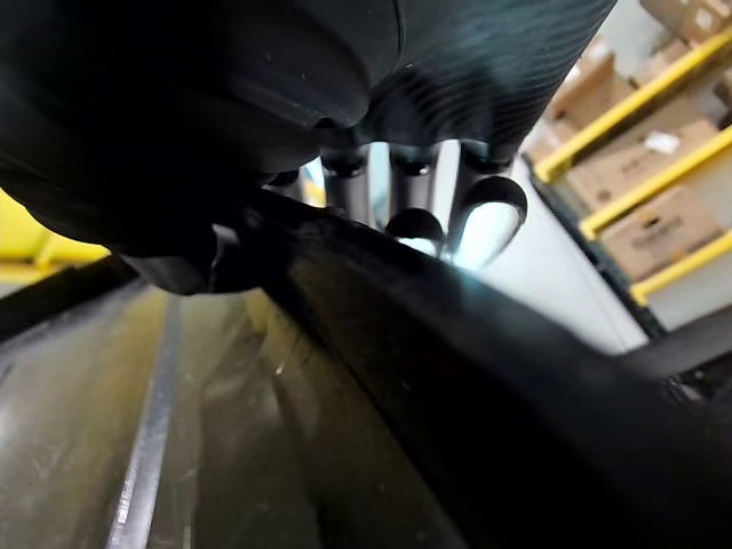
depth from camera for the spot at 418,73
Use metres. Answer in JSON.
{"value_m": 0.061}

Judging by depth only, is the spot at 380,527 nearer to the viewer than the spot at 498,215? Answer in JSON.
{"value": true}

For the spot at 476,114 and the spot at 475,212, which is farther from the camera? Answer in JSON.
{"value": "spot at 475,212"}

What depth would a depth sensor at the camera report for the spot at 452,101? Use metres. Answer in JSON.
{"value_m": 0.069}

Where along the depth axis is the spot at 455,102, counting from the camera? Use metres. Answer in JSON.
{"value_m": 0.069}

